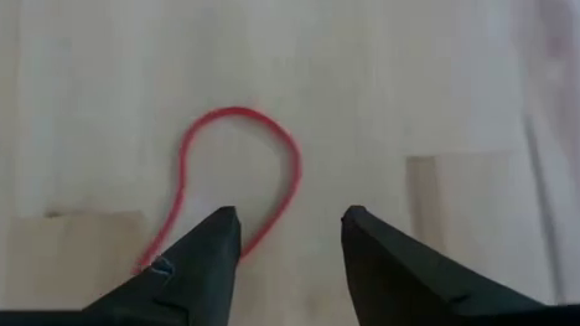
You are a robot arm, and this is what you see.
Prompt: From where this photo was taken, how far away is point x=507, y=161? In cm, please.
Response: about 14.2 cm

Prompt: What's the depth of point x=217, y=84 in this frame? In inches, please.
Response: about 5.5 in

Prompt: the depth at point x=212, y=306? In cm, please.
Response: about 7.2 cm

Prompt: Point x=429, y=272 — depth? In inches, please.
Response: about 2.9 in

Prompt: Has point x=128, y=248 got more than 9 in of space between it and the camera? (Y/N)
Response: N

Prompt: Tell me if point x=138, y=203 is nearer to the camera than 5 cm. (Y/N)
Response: N

